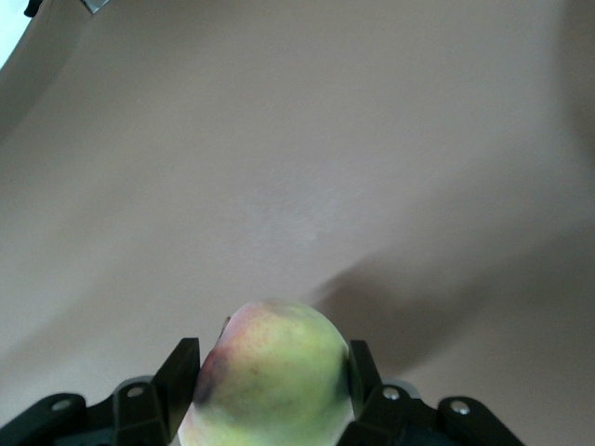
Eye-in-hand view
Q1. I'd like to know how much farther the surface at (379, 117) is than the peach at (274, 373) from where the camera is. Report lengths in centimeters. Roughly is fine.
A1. I'd say 11cm.

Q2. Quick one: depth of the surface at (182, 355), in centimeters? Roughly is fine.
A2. It's roughly 14cm from the lens.

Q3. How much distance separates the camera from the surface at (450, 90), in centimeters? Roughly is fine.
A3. Looks like 23cm.

